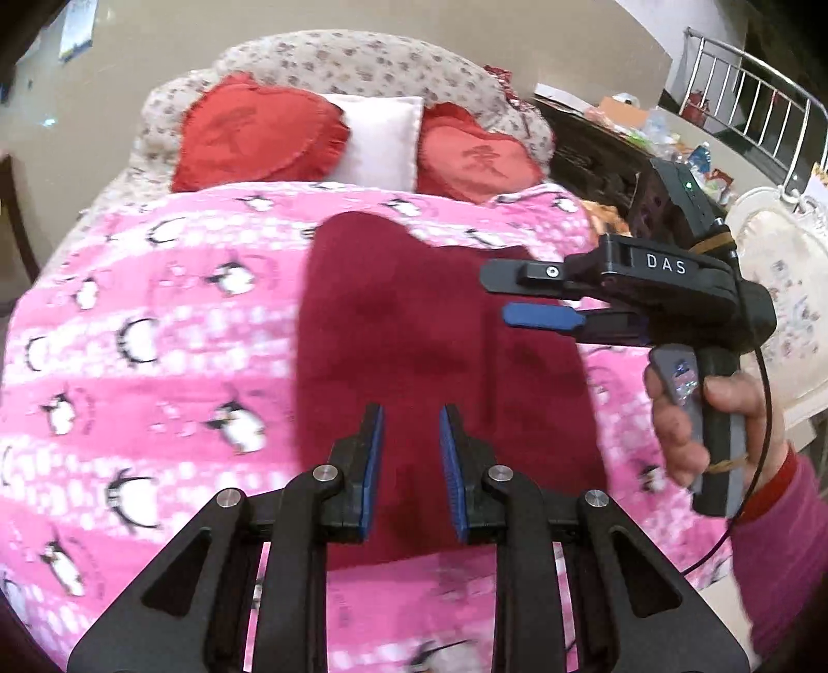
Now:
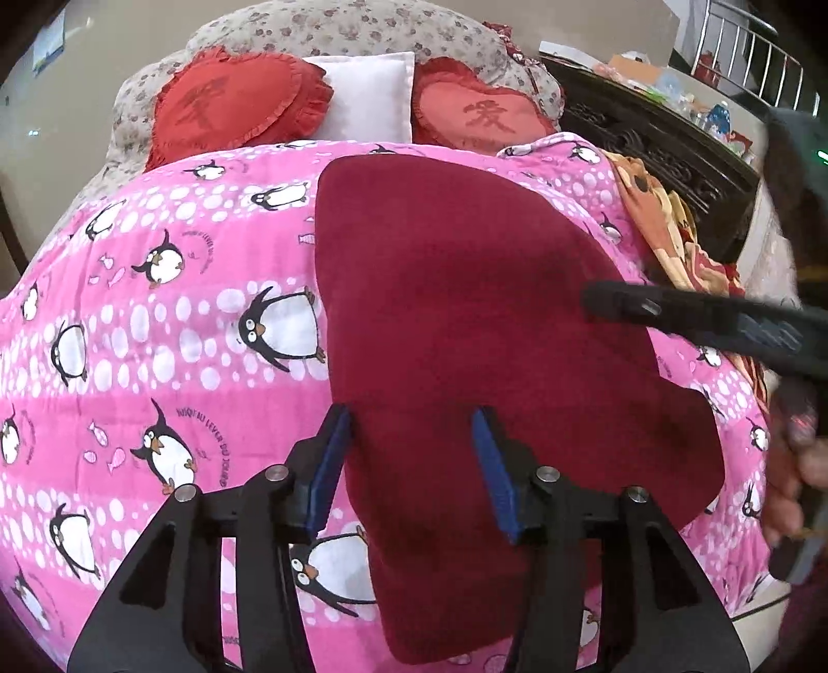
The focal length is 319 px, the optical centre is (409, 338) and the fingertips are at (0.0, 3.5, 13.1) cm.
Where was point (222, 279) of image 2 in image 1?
[290, 296]
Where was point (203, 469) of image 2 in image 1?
[272, 436]
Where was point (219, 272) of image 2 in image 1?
[287, 290]
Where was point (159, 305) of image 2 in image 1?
[234, 310]
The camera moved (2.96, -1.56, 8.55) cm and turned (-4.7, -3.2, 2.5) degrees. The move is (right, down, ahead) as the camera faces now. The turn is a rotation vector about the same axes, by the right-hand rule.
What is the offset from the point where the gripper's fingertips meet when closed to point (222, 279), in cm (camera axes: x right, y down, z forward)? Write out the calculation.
Same point in image 1: (290, 296)
Lens distortion: too large to triangulate
Depth ~ 17.9 cm
Right of the camera ~ -12.2 cm
Down from the camera ~ -3.9 cm
From the fingertips = (right, down, depth) - fingertips = (-12.2, -3.9, 17.9) - (0.0, 3.5, 13.1) = (-12.2, -7.4, 4.8) cm
Between the fingers? no
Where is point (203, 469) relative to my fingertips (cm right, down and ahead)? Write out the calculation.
Same point in image 1: (272, 436)
Lens distortion: too large to triangulate
Depth ~ 14.4 cm
Right of the camera ~ -11.9 cm
Down from the camera ~ 7.5 cm
From the fingertips = (right, down, depth) - fingertips = (-11.9, 7.5, 14.4) - (0.0, 3.5, 13.1) = (-11.9, 4.0, 1.3) cm
Between the fingers? no
